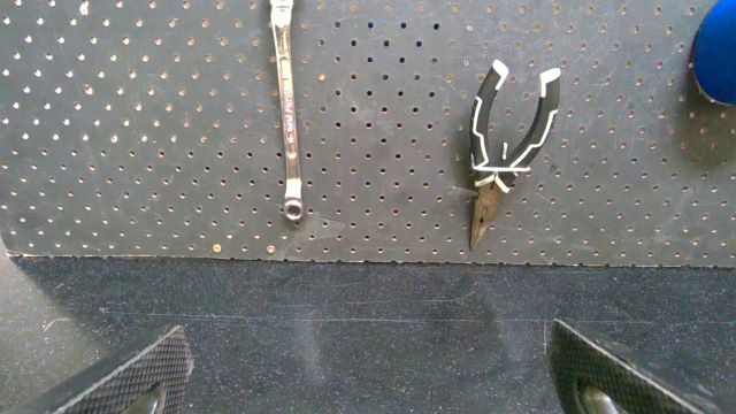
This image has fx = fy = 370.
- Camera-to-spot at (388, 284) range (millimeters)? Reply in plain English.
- Somewhere near 335 millimeters.
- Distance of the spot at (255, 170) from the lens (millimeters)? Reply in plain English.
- I'd say 332 millimeters.
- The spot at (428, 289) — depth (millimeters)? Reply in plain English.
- 329 millimeters, roughly.
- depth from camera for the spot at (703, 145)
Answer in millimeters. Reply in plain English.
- I'd estimate 316 millimeters.
